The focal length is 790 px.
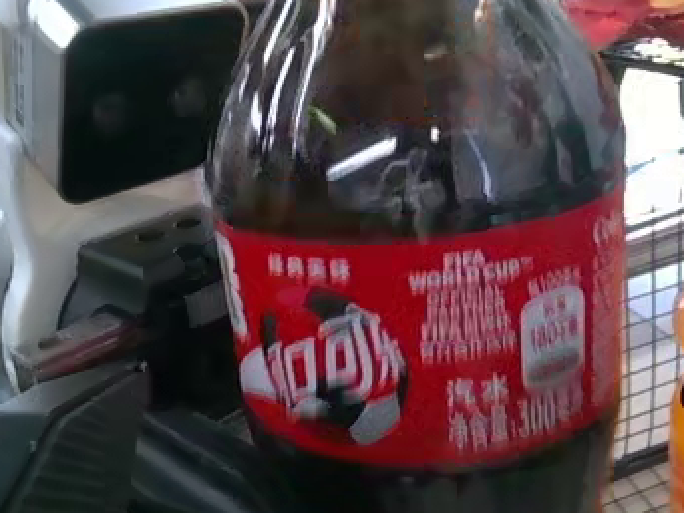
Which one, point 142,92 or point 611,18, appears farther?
point 611,18

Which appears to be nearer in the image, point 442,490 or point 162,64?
point 442,490

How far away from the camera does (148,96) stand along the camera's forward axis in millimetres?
146

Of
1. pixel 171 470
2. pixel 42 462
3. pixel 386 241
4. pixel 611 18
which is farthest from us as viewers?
pixel 611 18

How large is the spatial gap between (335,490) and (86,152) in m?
0.078

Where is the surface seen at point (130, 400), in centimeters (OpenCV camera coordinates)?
(-2.4, 1.6, 8.8)

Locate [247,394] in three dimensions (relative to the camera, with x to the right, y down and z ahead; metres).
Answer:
(-0.014, 0.021, 0.119)

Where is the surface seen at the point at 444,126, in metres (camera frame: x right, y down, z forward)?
(0.013, -0.016, 0.099)

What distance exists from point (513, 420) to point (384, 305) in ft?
0.080

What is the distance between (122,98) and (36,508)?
0.093 m

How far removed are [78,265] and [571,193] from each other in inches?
4.24

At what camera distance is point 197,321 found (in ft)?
0.512

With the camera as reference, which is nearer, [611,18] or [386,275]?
[386,275]

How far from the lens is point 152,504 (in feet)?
0.401

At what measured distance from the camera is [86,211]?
6.63 inches

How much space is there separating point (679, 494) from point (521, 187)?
25.2cm

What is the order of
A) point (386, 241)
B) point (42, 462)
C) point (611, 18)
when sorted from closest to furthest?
point (42, 462), point (386, 241), point (611, 18)

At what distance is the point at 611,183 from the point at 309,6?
0.046 m

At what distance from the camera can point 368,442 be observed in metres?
0.107

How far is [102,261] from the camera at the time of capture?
16.1 cm

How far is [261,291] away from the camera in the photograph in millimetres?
109

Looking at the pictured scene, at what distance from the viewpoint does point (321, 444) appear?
0.110 meters

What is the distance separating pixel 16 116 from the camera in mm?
150
